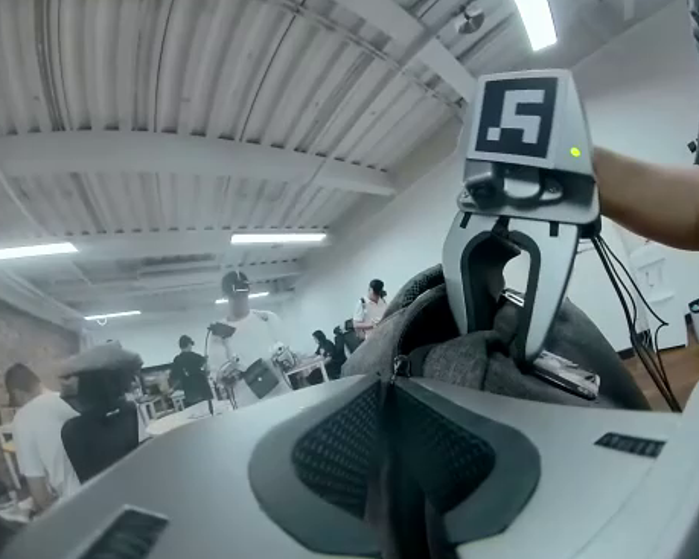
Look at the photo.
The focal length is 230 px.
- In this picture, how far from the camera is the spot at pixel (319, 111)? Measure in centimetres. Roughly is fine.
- 179 centimetres
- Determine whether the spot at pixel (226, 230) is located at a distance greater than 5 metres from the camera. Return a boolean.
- false
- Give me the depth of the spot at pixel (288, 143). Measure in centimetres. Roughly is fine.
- 208 centimetres
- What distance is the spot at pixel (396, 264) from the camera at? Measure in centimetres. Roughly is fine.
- 324 centimetres
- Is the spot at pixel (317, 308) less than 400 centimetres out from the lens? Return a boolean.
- false
